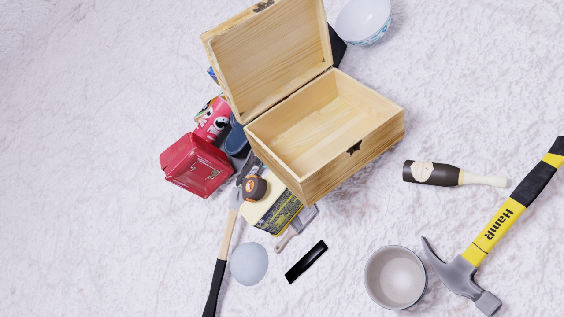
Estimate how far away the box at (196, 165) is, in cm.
108.2
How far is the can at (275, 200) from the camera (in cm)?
95.4
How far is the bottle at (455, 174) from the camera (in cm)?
78.1
